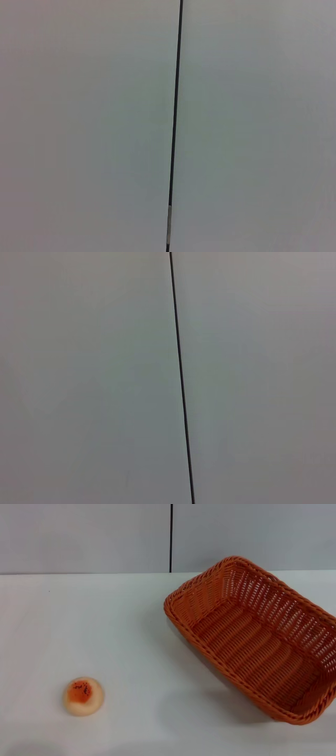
- How far from the camera would you say the spot at (227, 231) is?
- About 0.410 metres
- How far off is the pale wall at (84, 126) from the spot at (288, 178)?
- About 0.272 metres
- depth of the spot at (123, 56)
- About 0.411 metres
